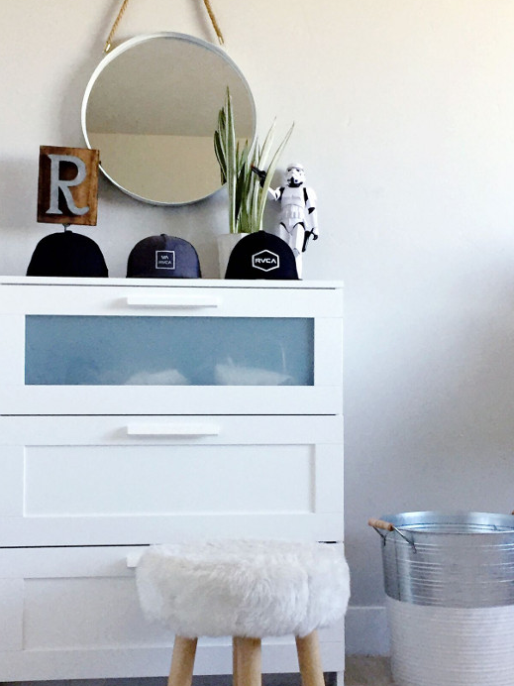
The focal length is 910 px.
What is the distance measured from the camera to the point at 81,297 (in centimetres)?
190

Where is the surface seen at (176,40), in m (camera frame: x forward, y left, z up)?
(2.31, 0.20, 0.77)

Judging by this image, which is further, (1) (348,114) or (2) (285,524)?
(1) (348,114)

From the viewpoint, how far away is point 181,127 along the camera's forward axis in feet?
7.54

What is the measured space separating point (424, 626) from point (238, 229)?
1.01 m

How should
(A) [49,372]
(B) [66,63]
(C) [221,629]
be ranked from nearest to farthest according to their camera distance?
(C) [221,629] < (A) [49,372] < (B) [66,63]

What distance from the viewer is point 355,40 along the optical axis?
2.39 metres

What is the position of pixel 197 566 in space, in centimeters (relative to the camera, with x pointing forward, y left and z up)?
(161, 11, -39)

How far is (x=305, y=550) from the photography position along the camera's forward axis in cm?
172

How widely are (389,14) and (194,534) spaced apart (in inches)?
57.0

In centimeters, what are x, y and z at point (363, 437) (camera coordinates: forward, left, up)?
(237, -28, -25)

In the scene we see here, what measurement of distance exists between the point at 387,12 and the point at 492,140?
0.44 metres

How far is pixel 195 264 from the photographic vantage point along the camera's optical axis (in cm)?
205

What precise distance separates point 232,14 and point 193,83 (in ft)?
0.71

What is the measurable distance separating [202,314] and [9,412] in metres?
0.45

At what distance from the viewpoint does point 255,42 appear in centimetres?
235

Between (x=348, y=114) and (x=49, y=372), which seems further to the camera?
(x=348, y=114)

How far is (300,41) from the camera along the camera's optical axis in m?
2.37

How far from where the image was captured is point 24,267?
2.26 m

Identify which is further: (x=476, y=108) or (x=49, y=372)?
(x=476, y=108)

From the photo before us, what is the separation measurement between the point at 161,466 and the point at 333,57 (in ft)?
3.88

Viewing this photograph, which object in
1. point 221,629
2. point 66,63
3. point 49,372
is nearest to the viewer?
point 221,629

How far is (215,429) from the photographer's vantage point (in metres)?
1.91
